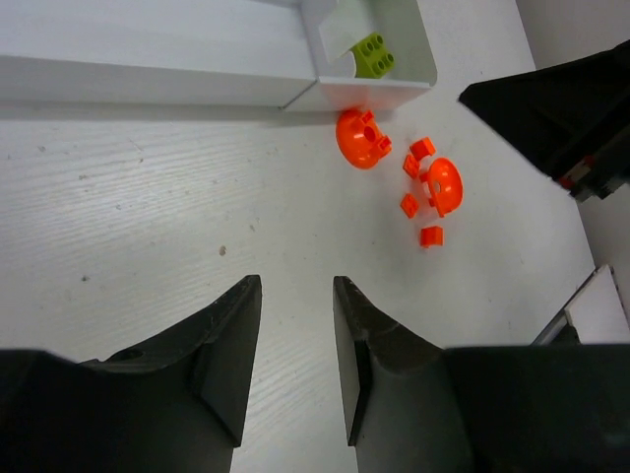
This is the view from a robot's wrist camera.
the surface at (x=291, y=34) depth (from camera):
10.8 in
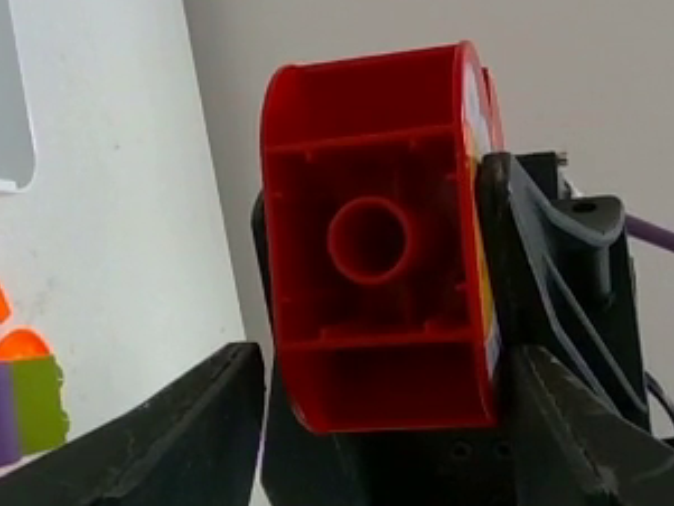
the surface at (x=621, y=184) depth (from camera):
27.5 in
